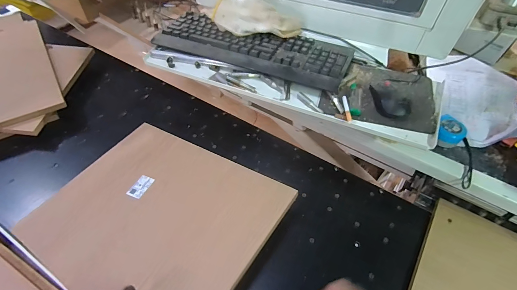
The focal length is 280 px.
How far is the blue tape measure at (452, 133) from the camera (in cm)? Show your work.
Edges: (448, 114), (448, 148)
Actual span: about 7.3 cm
Apparent span = 148 - 114 = 34 px
Depth = focal length * actual span / apparent span = 280 * 7.3 / 34 = 60.1 cm
